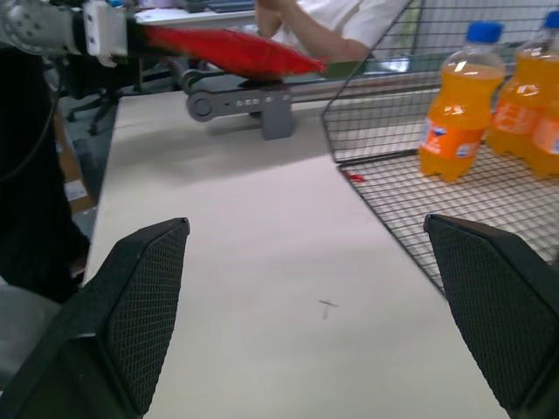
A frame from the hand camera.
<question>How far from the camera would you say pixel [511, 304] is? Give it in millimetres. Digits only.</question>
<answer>67</answer>
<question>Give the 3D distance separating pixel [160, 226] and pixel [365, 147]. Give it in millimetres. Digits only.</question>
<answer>416</answer>
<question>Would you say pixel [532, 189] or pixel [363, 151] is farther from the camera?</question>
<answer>pixel [363, 151]</answer>
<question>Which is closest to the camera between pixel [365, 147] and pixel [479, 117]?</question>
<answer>pixel [479, 117]</answer>
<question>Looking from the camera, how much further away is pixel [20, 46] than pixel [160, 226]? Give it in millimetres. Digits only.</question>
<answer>288</answer>
